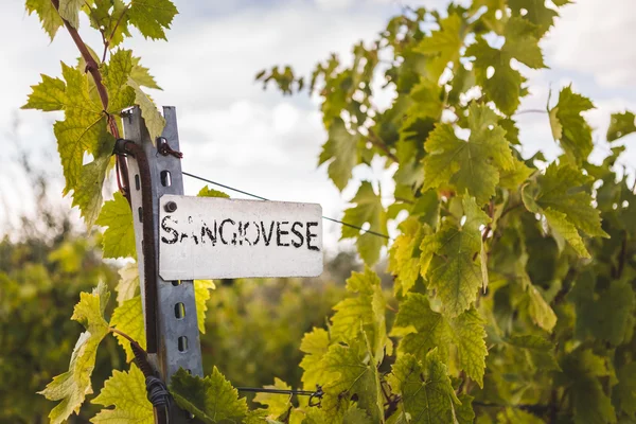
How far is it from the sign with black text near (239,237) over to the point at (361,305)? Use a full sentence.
The distance separating the sign with black text near (239,237) and the point at (361,305) is roughly 309 millimeters.
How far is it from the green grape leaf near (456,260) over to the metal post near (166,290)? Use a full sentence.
The distance separating the green grape leaf near (456,260) and the metal post near (166,290) is roughly 339 millimeters.
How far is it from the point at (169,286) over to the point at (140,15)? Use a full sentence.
The distance separating the point at (169,286) and the point at (140,15) is roughly 306 millimeters.
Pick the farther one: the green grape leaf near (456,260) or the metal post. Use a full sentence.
Between the green grape leaf near (456,260) and the metal post, the greater distance from the camera belongs to the green grape leaf.
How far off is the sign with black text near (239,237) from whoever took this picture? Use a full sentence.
The camera sees the sign with black text near (239,237) at a depth of 957 millimeters.
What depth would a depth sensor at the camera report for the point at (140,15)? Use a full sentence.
Along the camera's viewing axis, the point at (140,15) is 1013 millimeters out.
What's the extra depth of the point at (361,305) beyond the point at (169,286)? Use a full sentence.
The camera's distance to the point at (361,305) is greater than its distance to the point at (169,286) by 300 millimeters.
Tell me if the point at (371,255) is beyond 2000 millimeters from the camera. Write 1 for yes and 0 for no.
0
